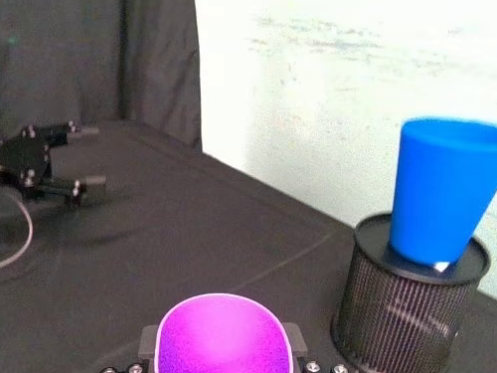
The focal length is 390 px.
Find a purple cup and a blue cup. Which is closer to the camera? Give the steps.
Purple cup: at (223, 346), depth ~ 17.1 cm
Blue cup: at (454, 162), depth ~ 21.2 cm
Comparison: 17.1 < 21.2
Closer to the camera: purple cup
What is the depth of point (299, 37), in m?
0.79
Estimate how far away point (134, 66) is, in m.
0.88
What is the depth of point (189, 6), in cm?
84.6
